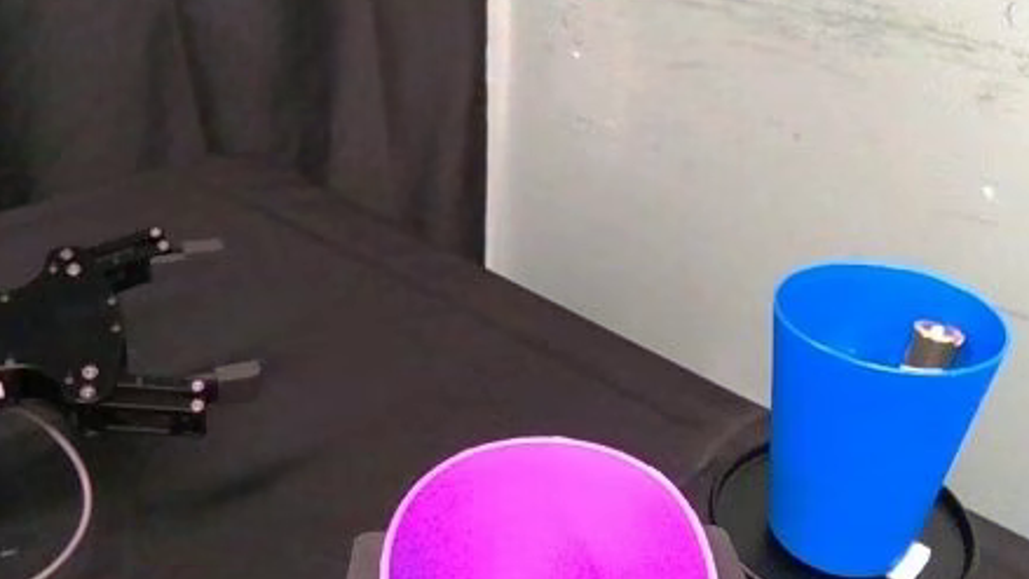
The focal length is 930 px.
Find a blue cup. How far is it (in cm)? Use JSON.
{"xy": [866, 430], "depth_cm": 24.8}
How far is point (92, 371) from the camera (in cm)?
37.4
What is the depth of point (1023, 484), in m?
0.739
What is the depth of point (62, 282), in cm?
40.4
